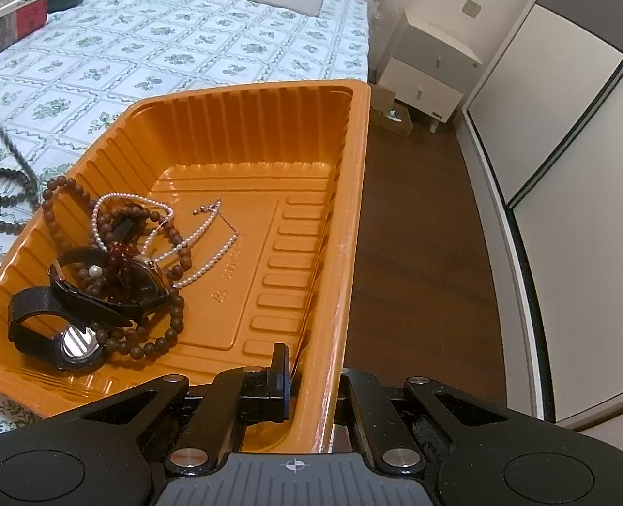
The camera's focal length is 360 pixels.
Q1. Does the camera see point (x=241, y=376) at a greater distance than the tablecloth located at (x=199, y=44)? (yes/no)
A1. No

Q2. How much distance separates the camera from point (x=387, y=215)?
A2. 118.8cm

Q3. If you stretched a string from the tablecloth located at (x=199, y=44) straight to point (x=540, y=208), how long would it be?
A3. 113.5cm

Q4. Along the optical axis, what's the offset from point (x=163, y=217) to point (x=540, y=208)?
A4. 81.9cm

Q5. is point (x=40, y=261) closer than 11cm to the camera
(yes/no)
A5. No

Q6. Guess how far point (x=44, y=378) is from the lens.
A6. 15.4cm

